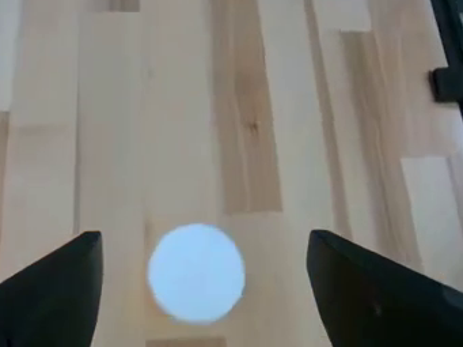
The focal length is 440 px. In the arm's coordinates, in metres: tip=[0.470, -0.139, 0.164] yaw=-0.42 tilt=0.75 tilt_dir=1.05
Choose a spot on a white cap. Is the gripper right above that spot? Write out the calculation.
White cap: at (196, 274)
Spot straight below the gripper: (173, 300)
Error right in the image ≈ 0.010 m
Error up in the image ≈ 0.011 m
Image right, in the arm's axes = (cos(yaw), sin(yaw)) = (cos(-0.42), sin(-0.42)) = (0.913, -0.408)
Image up, in the arm's axes = (-sin(yaw), cos(yaw)) = (0.408, 0.913)
Move = error right × image right + error up × image up = 0.010 × (0.913, -0.408) + 0.011 × (0.408, 0.913) = (0.014, 0.006) m
Goal = tip + move = (0.470, -0.139) + (0.014, 0.006) = (0.484, -0.133) m
Distance to move = √(0.014² + 0.006²) = 0.015 m
Lined up (within 0.02 m)? 0.015 < 0.02, so yes
